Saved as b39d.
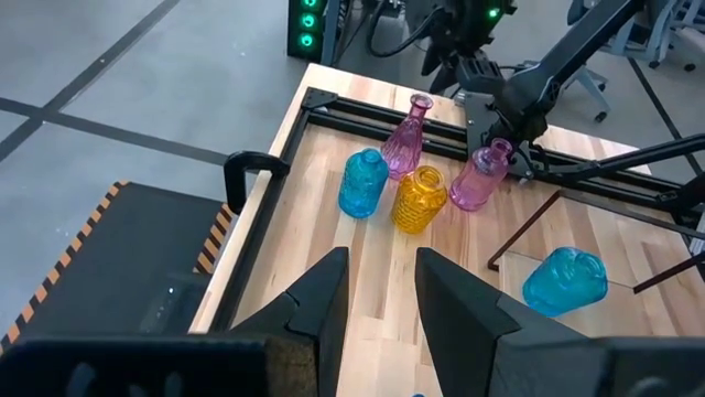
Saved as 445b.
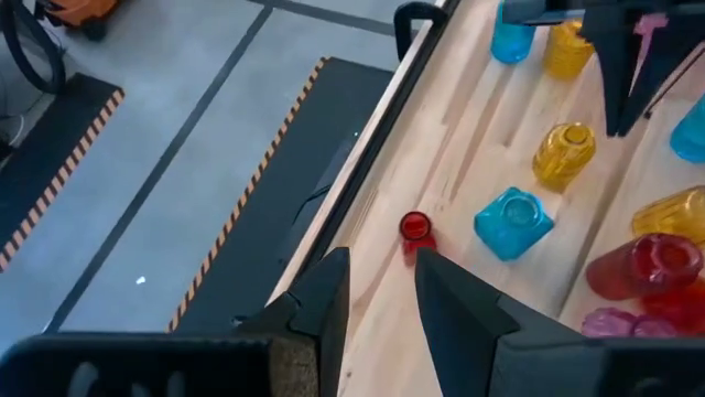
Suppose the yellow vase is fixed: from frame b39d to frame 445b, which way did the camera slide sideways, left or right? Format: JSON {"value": "left"}
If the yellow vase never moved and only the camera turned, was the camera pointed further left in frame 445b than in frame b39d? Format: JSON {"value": "yes"}
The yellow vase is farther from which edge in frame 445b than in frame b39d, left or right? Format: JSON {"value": "left"}
